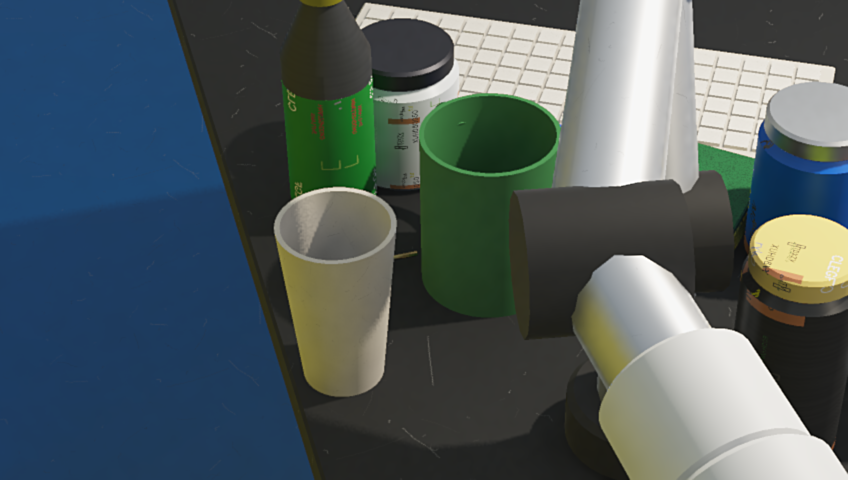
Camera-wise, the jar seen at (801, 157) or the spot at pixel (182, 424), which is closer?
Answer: the jar seen at (801, 157)
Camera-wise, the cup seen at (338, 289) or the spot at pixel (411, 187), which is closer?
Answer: the cup seen at (338, 289)
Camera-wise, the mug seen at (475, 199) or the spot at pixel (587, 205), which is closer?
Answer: the spot at pixel (587, 205)
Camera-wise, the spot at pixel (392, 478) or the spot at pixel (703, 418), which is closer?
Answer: the spot at pixel (703, 418)
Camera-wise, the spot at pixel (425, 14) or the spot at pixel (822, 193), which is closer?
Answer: the spot at pixel (822, 193)
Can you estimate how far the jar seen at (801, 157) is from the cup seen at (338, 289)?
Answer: 29.2 cm
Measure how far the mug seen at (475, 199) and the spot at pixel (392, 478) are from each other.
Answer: 17.1 cm
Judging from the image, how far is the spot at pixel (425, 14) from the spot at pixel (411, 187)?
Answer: 20.3 cm
